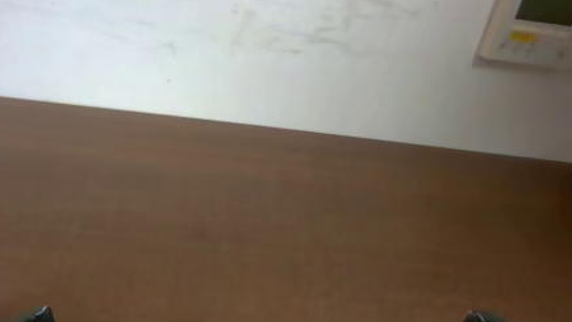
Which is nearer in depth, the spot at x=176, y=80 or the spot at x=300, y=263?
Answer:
The spot at x=300, y=263.
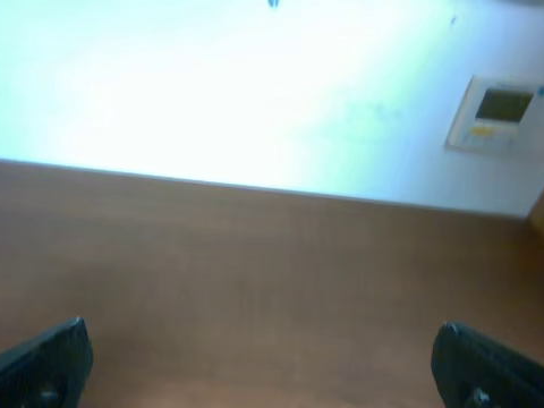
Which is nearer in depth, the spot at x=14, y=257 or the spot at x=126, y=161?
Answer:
The spot at x=14, y=257.
